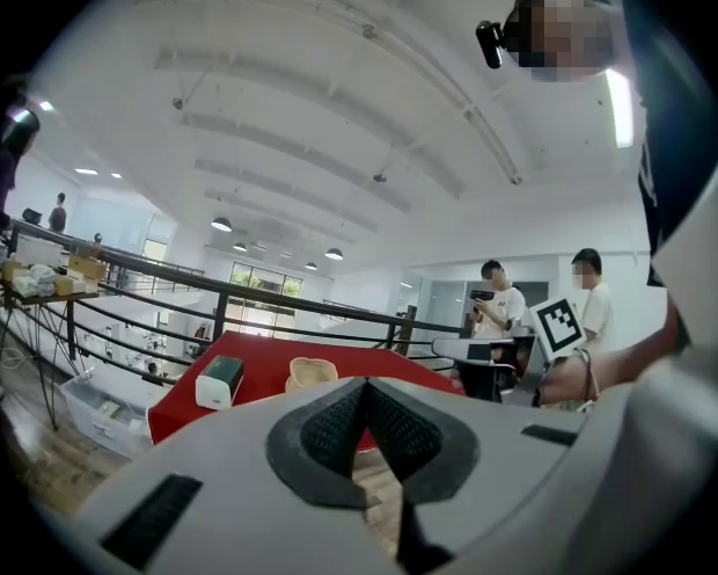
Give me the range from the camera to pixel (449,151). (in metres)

Roughly 2.31m.

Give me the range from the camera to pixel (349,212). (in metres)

Roughly 5.30m.

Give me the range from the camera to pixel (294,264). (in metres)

Roughly 7.18m.

